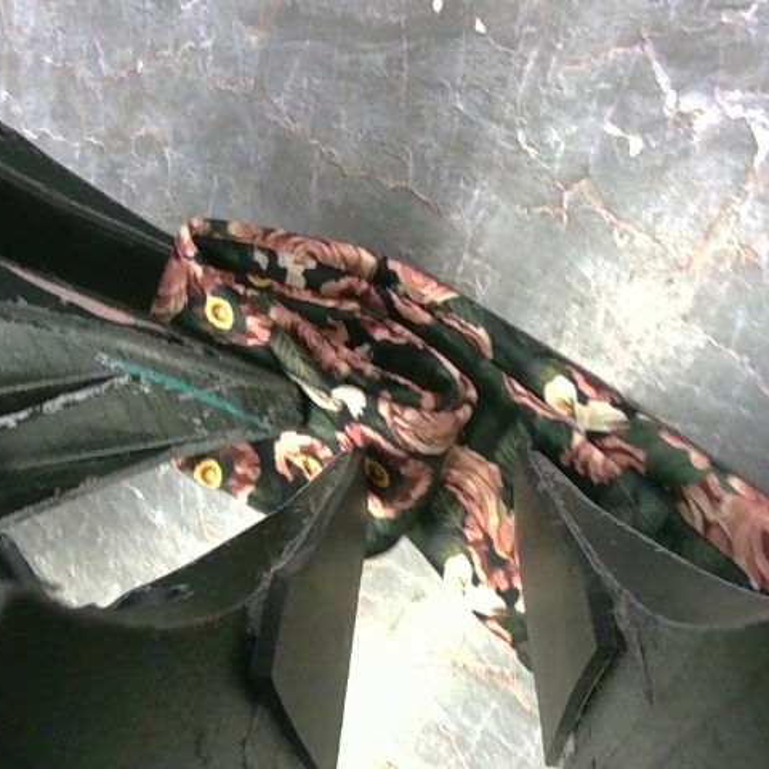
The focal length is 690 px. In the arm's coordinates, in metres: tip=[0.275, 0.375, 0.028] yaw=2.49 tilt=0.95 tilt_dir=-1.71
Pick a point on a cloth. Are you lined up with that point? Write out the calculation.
Cloth: pixel (438, 391)
Spot straight below the gripper: (439, 464)
Gap right in the picture: about -0.002 m
Gap up in the picture: about 0.015 m
Picture right, in the arm's axes = (cos(yaw), sin(yaw)) = (cos(2.49), sin(2.49)) = (-0.795, 0.606)
Picture up, in the arm's axes = (-sin(yaw), cos(yaw)) = (-0.606, -0.795)
Move = gap right * picture right + gap up * picture up = -0.002 * (-0.795, 0.606) + 0.015 * (-0.606, -0.795) = (-0.007, -0.013) m
New position = tip + move = (0.275, 0.375) + (-0.007, -0.013) = (0.268, 0.362) m
Distance to move = sqrt((-0.007)^2 + (-0.013)^2) = 0.015 m
Lined up (within 0.02 m)? 0.015 < 0.02, so yes
